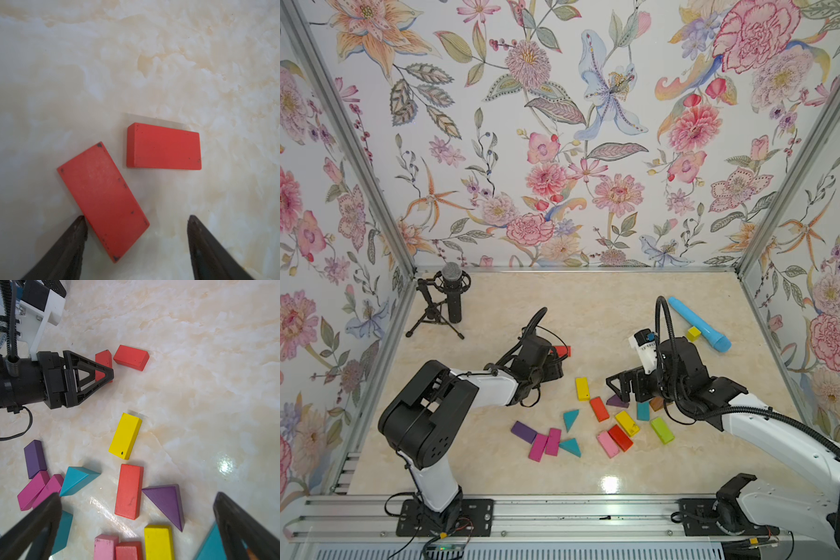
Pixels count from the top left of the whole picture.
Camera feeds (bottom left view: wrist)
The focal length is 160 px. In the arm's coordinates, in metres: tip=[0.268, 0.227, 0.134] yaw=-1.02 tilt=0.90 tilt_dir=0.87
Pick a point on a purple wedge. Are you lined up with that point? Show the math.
Purple wedge: at (165, 501)
Spot straight below the gripper: (167, 493)
Offset right in the image: about -0.003 m
Offset up in the image: about -0.007 m
Image right, in the arm's axes = (cos(yaw), sin(yaw)) = (cos(-1.02), sin(-1.02)) = (0.523, -0.852)
Image up, in the arm's axes = (-sin(yaw), cos(yaw)) = (0.852, 0.523)
Move = offset right * image right + offset up * image up = -0.003 * (0.523, -0.852) + (-0.007) * (0.852, 0.523) = (-0.008, -0.001) m
New position = tip + move = (0.268, 0.227) + (-0.008, -0.001) = (0.260, 0.226) m
Length of the move = sqrt((-0.008)^2 + (-0.001)^2) = 0.008 m
Lined up (within 0.02 m)? 0.008 < 0.02, so yes
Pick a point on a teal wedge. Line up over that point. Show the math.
Teal wedge: at (75, 478)
Spot straight below the gripper: (167, 493)
Offset right in the image: about -0.134 m
Offset up in the image: about 0.013 m
Image right, in the arm's axes = (cos(yaw), sin(yaw)) = (cos(-1.02), sin(-1.02)) = (0.523, -0.852)
Image up, in the arm's axes = (-sin(yaw), cos(yaw)) = (0.852, 0.523)
Move = offset right * image right + offset up * image up = -0.134 * (0.523, -0.852) + 0.013 * (0.852, 0.523) = (-0.059, 0.121) m
New position = tip + move = (0.268, 0.227) + (-0.059, 0.121) = (0.209, 0.348) m
Length of the move = sqrt((-0.059)^2 + 0.121^2) = 0.135 m
Lined up before the move (within 0.02 m)? 0.135 >= 0.02, so no
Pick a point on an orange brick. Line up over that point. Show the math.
Orange brick: at (128, 491)
Spot straight below the gripper: (167, 493)
Offset right in the image: about -0.054 m
Offset up in the image: about 0.000 m
Image right, in the arm's axes = (cos(yaw), sin(yaw)) = (cos(-1.02), sin(-1.02)) = (0.523, -0.852)
Image up, in the arm's axes = (-sin(yaw), cos(yaw)) = (0.852, 0.523)
Move = offset right * image right + offset up * image up = -0.054 * (0.523, -0.852) + 0.000 * (0.852, 0.523) = (-0.028, 0.046) m
New position = tip + move = (0.268, 0.227) + (-0.028, 0.046) = (0.240, 0.273) m
Length of the move = sqrt((-0.028)^2 + 0.046^2) = 0.054 m
Lined up before the move (within 0.02 m)? 0.054 >= 0.02, so no
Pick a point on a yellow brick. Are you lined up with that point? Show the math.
Yellow brick: at (125, 435)
Spot straight below the gripper: (167, 493)
Offset right in the image: about -0.060 m
Offset up in the image: about 0.070 m
Image right, in the arm's axes = (cos(yaw), sin(yaw)) = (cos(-1.02), sin(-1.02)) = (0.523, -0.852)
Image up, in the arm's axes = (-sin(yaw), cos(yaw)) = (0.852, 0.523)
Move = offset right * image right + offset up * image up = -0.060 * (0.523, -0.852) + 0.070 * (0.852, 0.523) = (0.028, 0.088) m
New position = tip + move = (0.268, 0.227) + (0.028, 0.088) = (0.296, 0.315) m
Length of the move = sqrt(0.028^2 + 0.088^2) = 0.092 m
Lined up (within 0.02 m)? 0.092 >= 0.02, so no
